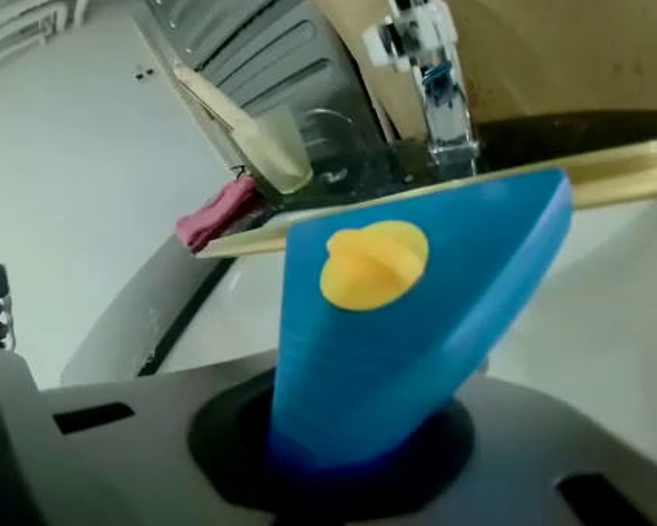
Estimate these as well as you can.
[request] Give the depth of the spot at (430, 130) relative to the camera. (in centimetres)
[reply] 17.5 centimetres
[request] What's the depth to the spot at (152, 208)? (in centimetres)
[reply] 161.0 centimetres
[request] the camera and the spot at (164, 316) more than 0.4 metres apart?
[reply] nope
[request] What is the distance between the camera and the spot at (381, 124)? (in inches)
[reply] 18.6 inches
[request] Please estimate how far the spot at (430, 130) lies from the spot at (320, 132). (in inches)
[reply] 17.2 inches
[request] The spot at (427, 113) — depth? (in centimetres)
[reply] 16.4 centimetres
